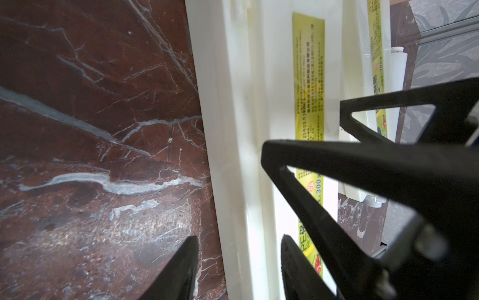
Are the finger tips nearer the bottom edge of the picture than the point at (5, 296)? No.
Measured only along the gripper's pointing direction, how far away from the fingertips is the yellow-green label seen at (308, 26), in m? 0.061 m along the approach axis.
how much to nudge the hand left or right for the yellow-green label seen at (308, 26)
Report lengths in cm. About 4.3 cm to the right.
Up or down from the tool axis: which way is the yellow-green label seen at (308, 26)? Move up.
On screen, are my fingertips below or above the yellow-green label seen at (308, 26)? The fingertips appear below the yellow-green label seen at (308, 26) in the shot.
